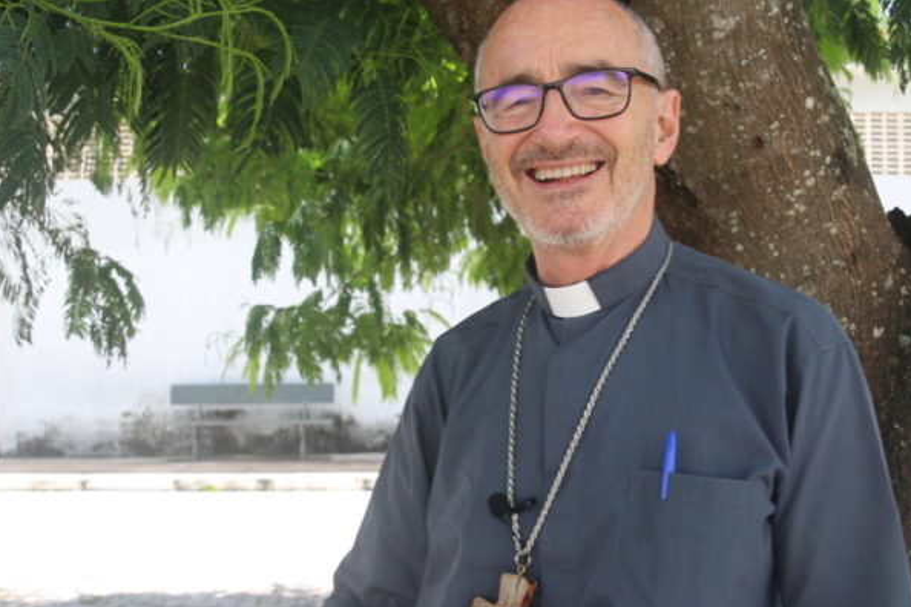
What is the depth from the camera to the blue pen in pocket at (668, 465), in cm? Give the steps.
Edge pixels: (672, 431), (665, 500)
Actual size across the view ≈ 8.6 cm
Apparent size = √((672 - 665)² + (500 - 431)²) = 69 px
Focal length ≈ 1330 px
Depth = focal length × actual size / apparent size = 1330 × 8.6 / 69 = 165.8 cm
